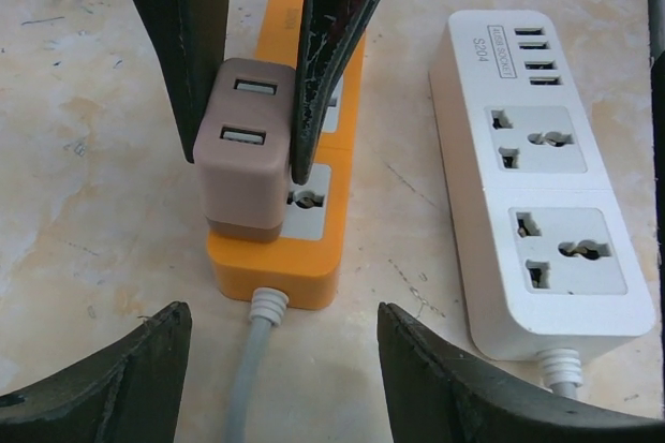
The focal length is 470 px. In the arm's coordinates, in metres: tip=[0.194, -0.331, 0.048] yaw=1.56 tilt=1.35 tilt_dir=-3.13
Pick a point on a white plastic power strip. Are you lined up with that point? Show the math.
White plastic power strip: pixel (560, 304)
Spot straight below the gripper: (289, 347)
Gap right in the picture ≈ 0.091 m
Gap up in the picture ≈ 0.004 m
Picture right, in the arm's axes = (cos(yaw), sin(yaw)) = (cos(1.56), sin(1.56)) = (0.011, 1.000)
Picture up, in the arm's axes = (-sin(yaw), cos(yaw)) = (-1.000, 0.011)
Move = gap right × picture right + gap up × picture up = 0.091 × (0.011, 1.000) + 0.004 × (-1.000, 0.011) = (-0.003, 0.091) m
Goal = tip + move = (0.194, -0.331) + (-0.003, 0.091) = (0.191, -0.240) m
Length of the move = √((-0.003)² + 0.091²) = 0.091 m
Lined up (within 0.02 m)? 0.091 ≥ 0.02, so no
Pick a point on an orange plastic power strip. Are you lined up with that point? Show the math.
Orange plastic power strip: pixel (289, 265)
Spot straight below the gripper: (289, 347)
Gap right in the picture ≈ 0.003 m
Gap up in the picture ≈ 0.020 m
Picture right, in the arm's axes = (cos(yaw), sin(yaw)) = (cos(1.56), sin(1.56)) = (0.011, 1.000)
Picture up, in the arm's axes = (-sin(yaw), cos(yaw)) = (-1.000, 0.011)
Move = gap right × picture right + gap up × picture up = 0.003 × (0.011, 1.000) + 0.020 × (-1.000, 0.011) = (-0.020, 0.003) m
Goal = tip + move = (0.194, -0.331) + (-0.020, 0.003) = (0.174, -0.328) m
Length of the move = √((-0.020)² + 0.003²) = 0.02022 m
Lined up (within 0.02 m)? 0.02022 ≥ 0.02, so no
